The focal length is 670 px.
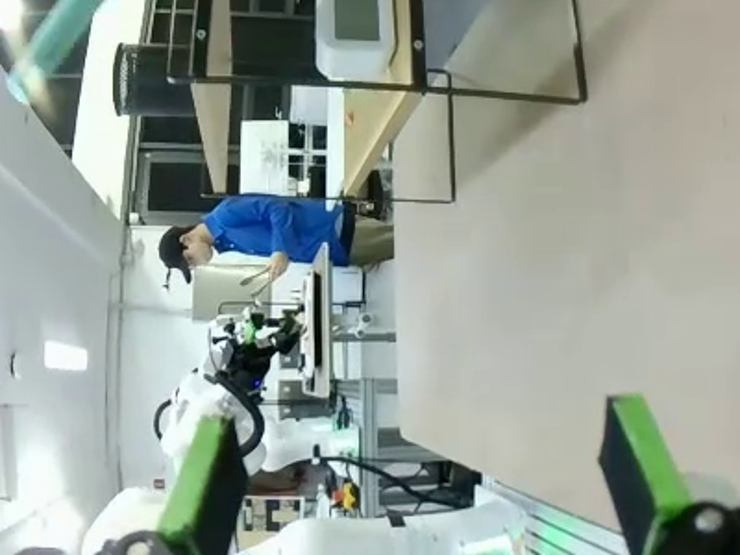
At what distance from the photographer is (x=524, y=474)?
69.3 centimetres

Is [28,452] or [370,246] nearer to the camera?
[370,246]

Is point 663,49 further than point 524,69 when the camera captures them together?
No

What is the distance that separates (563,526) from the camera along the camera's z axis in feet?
2.887

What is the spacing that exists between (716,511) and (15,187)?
414.3cm

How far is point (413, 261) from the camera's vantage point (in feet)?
3.903

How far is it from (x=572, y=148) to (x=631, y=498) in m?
0.513

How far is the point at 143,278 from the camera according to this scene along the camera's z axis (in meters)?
5.978

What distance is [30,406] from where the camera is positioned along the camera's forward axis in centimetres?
377.5

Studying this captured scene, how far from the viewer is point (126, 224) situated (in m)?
6.025

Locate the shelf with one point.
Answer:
[382,117]

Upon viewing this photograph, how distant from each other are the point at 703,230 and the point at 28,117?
13.599 ft

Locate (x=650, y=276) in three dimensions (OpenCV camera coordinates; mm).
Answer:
(208, 1, 465)

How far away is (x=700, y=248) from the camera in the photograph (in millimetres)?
405

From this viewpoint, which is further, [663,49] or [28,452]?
[28,452]

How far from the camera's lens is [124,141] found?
19.745 feet

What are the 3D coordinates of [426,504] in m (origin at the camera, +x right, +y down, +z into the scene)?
(0.225, 0.924, 2.598)

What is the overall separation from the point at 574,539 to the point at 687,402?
51.4 centimetres
